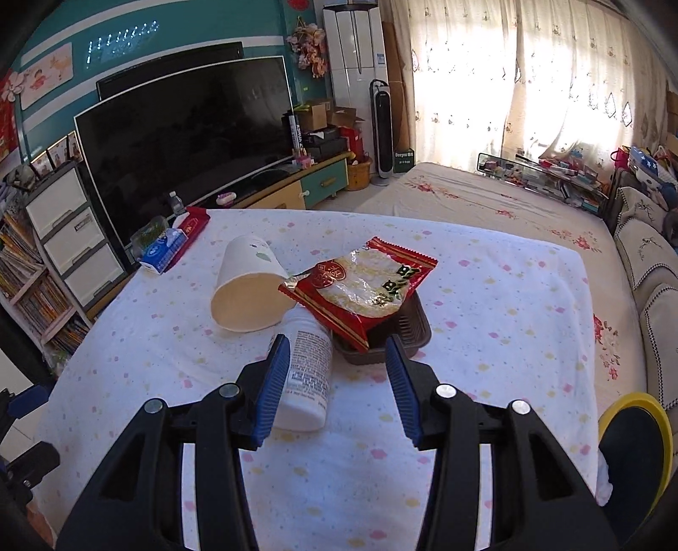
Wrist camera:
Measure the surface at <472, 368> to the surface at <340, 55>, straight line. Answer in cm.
Around 254 centimetres, point to point.

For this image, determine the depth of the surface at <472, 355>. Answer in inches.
7 inches.

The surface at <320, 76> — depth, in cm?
About 182 centimetres.

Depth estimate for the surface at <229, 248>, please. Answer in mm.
It's roughly 251 millimetres from the lens.

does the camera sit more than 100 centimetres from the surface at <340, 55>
yes

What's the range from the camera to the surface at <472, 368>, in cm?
18 centimetres, roughly.

